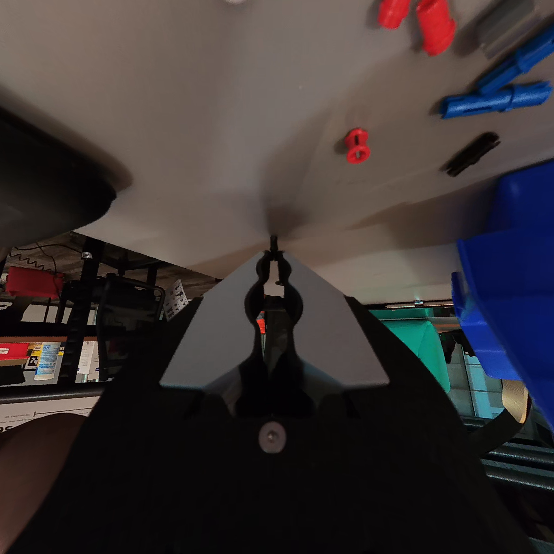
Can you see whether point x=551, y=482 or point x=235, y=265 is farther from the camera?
point x=551, y=482

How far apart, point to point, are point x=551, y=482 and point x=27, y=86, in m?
6.216

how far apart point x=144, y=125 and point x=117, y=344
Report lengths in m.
1.933

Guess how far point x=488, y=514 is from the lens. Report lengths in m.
0.042

